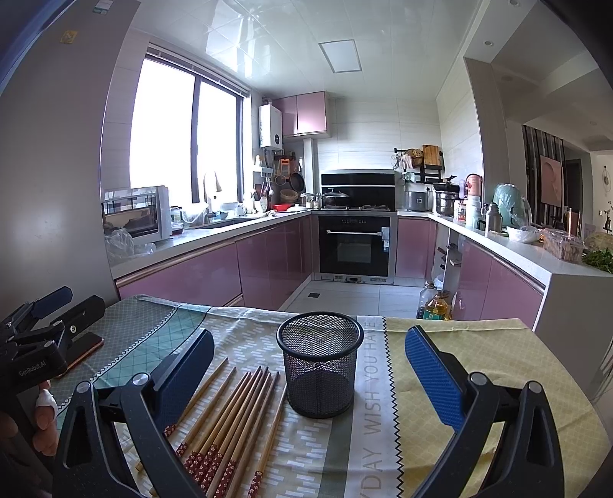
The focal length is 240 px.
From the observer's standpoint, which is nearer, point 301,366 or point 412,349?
point 412,349

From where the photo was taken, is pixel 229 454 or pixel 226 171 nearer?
pixel 229 454

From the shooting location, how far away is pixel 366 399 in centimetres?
25.3

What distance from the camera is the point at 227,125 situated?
2.074 meters

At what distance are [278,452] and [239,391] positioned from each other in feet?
0.347

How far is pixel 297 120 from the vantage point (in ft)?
8.278

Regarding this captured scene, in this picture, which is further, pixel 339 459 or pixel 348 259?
pixel 348 259

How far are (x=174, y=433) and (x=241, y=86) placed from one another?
2.799 meters

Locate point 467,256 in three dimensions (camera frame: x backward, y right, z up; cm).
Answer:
(-110.6, 89.7, 4.9)

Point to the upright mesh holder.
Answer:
(319, 364)

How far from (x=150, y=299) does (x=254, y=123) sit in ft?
8.066

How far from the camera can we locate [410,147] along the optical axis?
8.107 feet

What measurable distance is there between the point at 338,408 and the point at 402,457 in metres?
0.097

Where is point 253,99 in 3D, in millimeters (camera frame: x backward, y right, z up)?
(-2168, -634, 1918)

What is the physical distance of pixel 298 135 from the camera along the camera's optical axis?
2.600 m

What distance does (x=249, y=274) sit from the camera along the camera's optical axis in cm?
142.5

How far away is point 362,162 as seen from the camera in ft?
8.900

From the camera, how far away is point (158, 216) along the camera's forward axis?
870 millimetres
